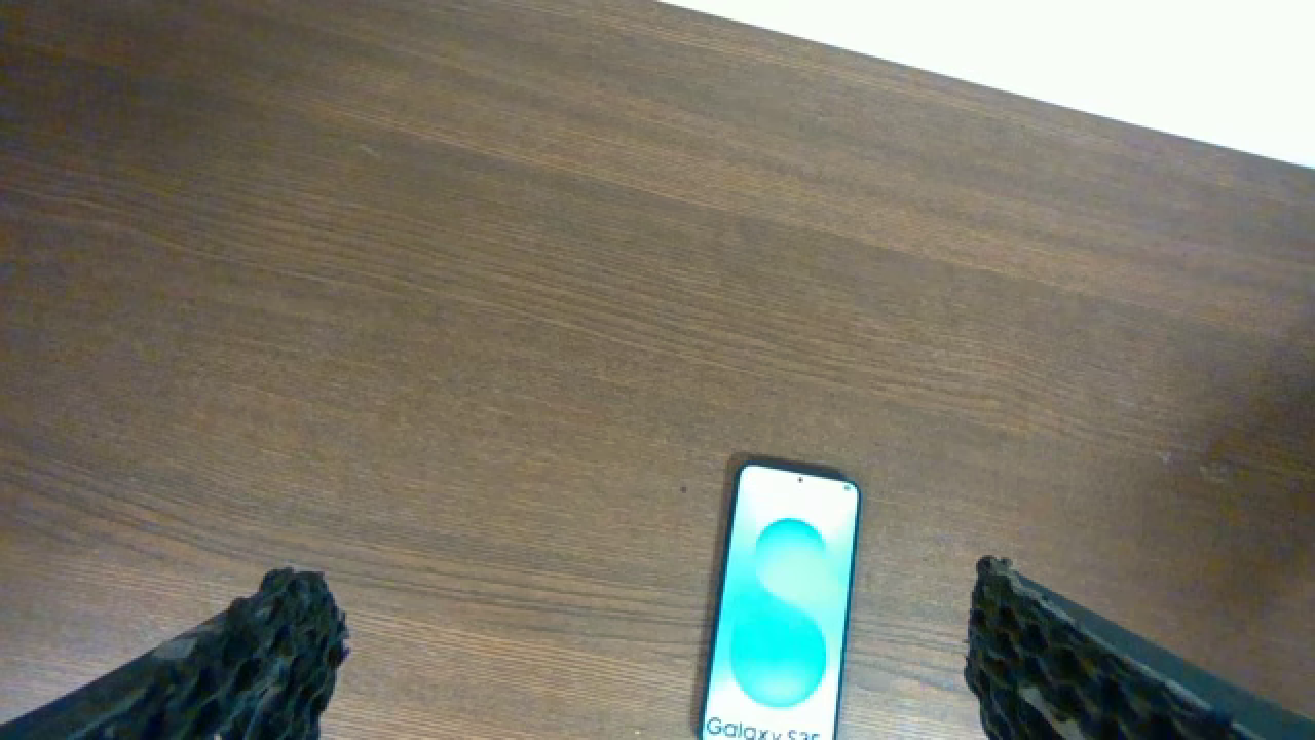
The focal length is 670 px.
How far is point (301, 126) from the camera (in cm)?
41.6
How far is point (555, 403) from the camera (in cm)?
39.6
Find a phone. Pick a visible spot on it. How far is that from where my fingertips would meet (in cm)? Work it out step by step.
Where the fingertips would meet: pixel (651, 607), depth ≈ 9.5 cm
Phone: pixel (792, 537), depth ≈ 38.7 cm
Ahead = object depth - fingertip depth = 38.7 - 9.5 = 29.2 cm
Right of the fingertips ≈ 7.8 cm
Down from the fingertips ≈ 6.3 cm
Distance = √(ahead² + right² + down²) = √(29.2² + 7.8² + 6.3²) = 30.9 cm
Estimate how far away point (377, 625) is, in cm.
35.7
